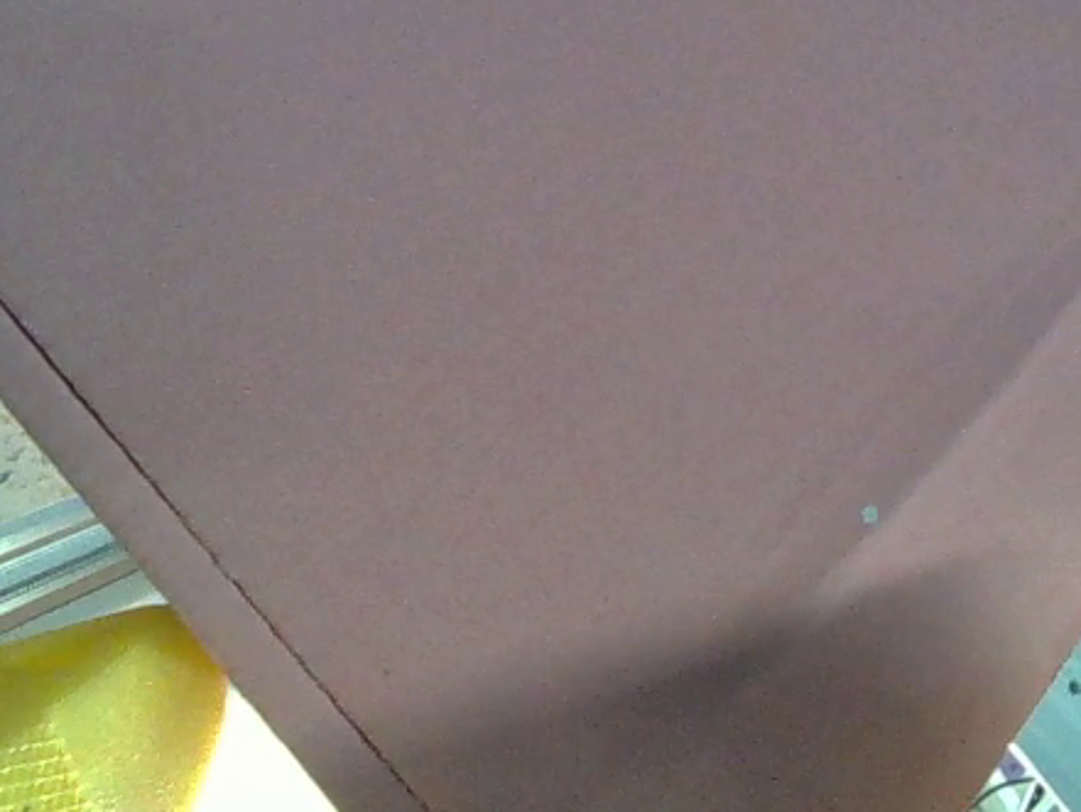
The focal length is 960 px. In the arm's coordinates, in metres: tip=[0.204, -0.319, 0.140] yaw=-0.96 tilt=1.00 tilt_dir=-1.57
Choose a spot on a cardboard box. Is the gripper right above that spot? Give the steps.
Cardboard box: at (511, 182)
Where the gripper would land: (694, 661)
Error right in the image ≈ 0.025 m (as if seen from straight overhead; perspective puts the point's pixel left of the landing spot)
Error up in the image ≈ 0.015 m
Image right, in the arm's axes = (cos(yaw), sin(yaw)) = (cos(-0.96), sin(-0.96)) = (0.574, -0.819)
Image up, in the arm's axes = (-sin(yaw), cos(yaw)) = (0.819, 0.574)
Move = error right * image right + error up * image up = 0.025 * (0.574, -0.819) + 0.015 * (0.819, 0.574) = (0.027, -0.012) m
Target = tip + move = (0.204, -0.319) + (0.027, -0.012) = (0.231, -0.331) m
Distance to move = sqrt(0.027^2 + (-0.012)^2) = 0.030 m
Lined up (within 0.02 m)? 0.030 >= 0.02, so no
